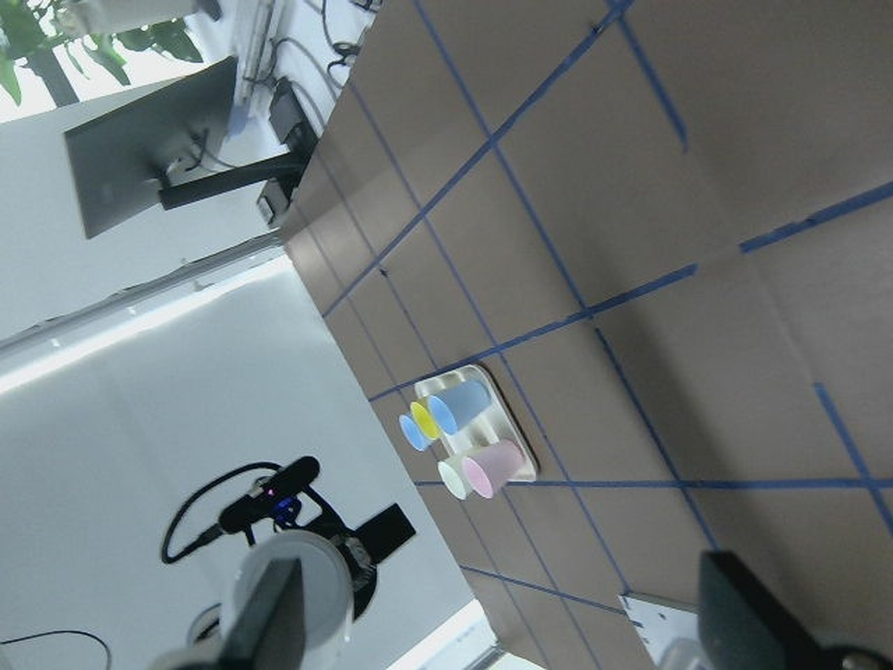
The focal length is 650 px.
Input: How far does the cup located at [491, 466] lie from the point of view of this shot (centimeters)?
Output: 105cm.
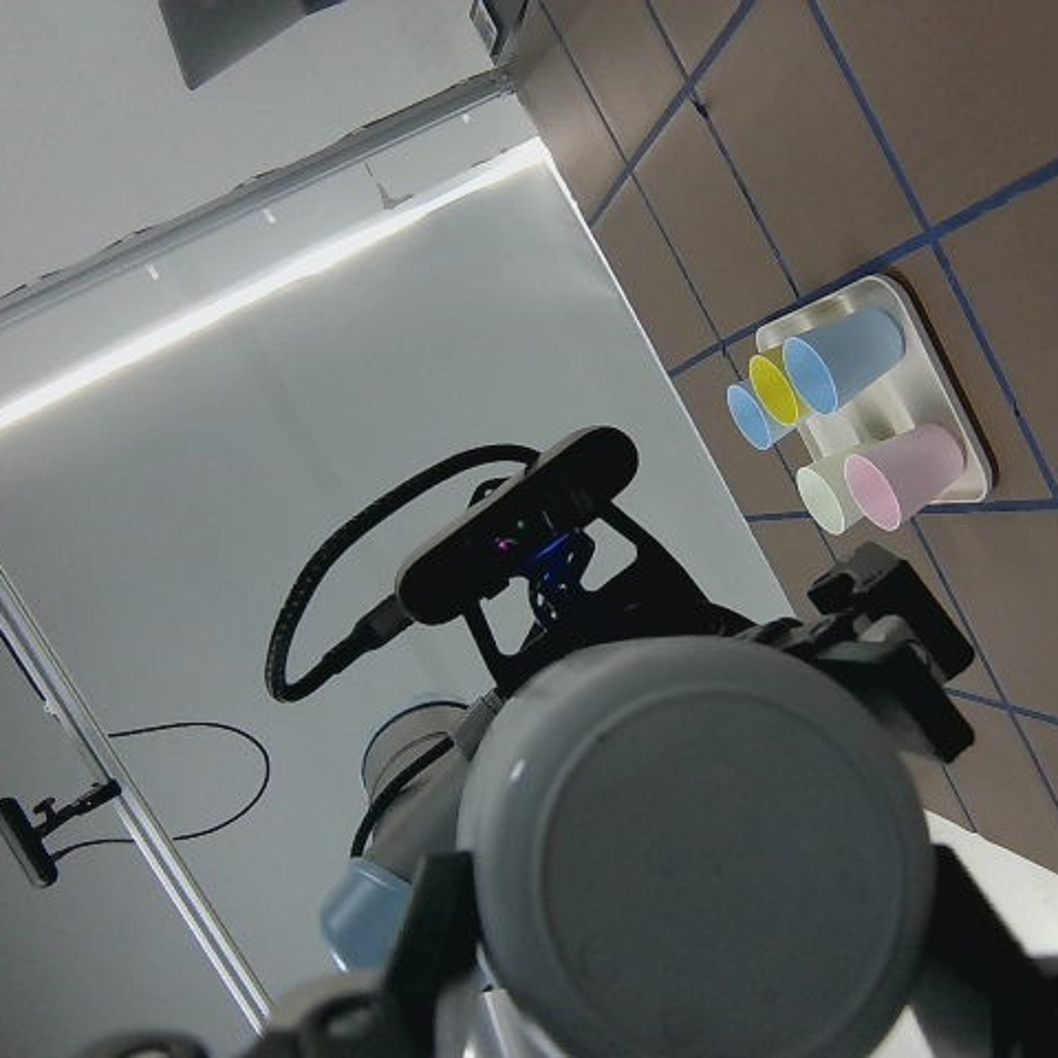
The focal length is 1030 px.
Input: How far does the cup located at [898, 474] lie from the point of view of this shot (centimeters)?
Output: 88cm.
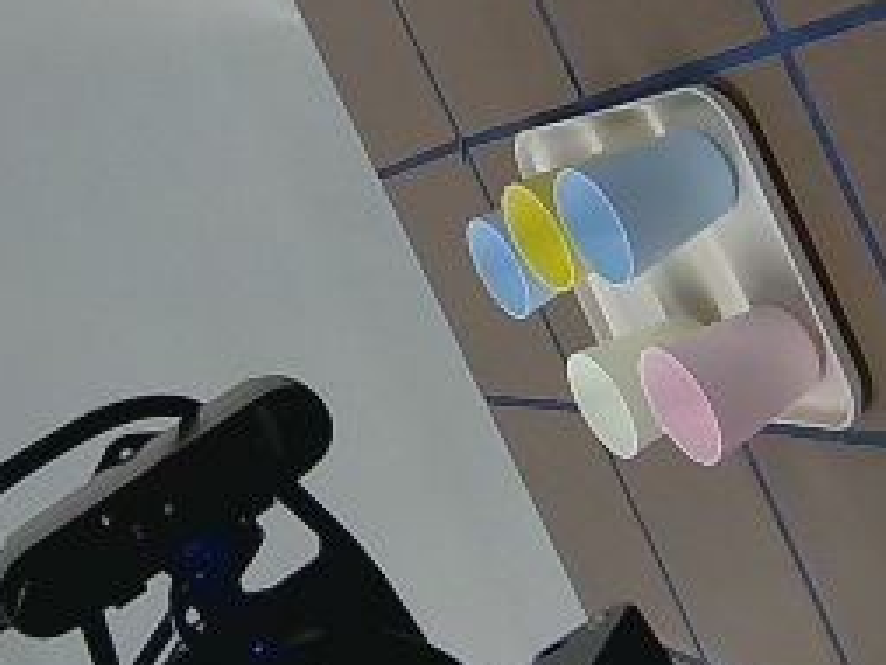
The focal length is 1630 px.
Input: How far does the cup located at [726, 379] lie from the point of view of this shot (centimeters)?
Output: 92cm.
